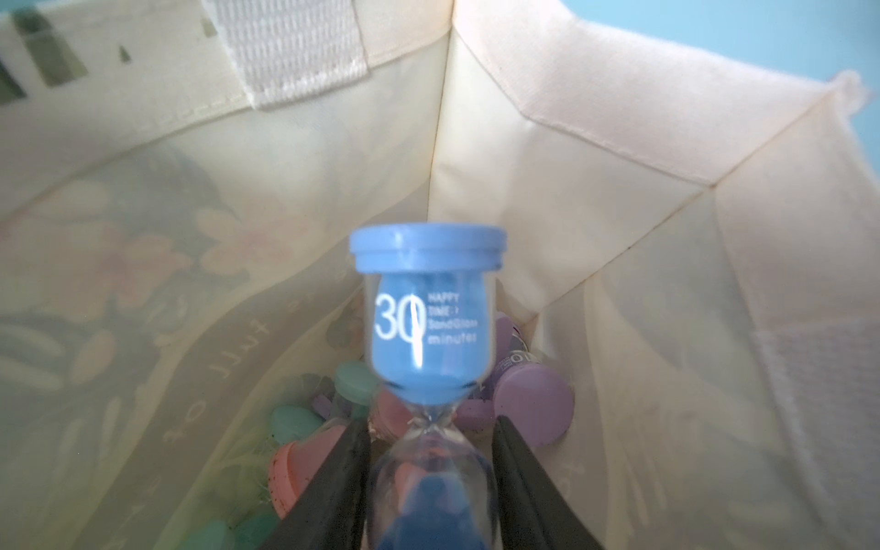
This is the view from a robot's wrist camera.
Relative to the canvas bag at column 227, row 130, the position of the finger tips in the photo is lower.
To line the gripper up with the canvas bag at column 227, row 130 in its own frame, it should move 0.064 m to the left and 0.080 m up.
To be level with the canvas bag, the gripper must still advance 0.038 m.
